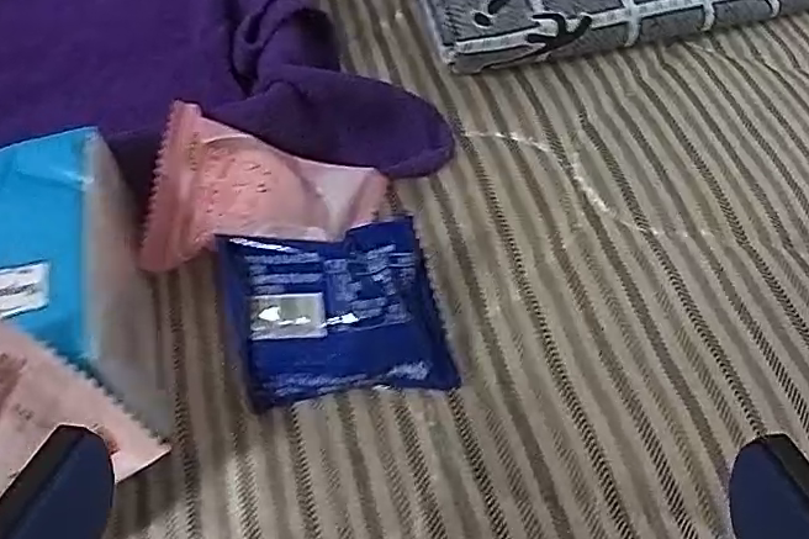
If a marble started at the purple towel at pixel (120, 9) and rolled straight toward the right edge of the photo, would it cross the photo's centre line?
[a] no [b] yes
[b]
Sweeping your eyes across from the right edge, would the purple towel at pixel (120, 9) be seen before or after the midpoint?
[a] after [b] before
[a]
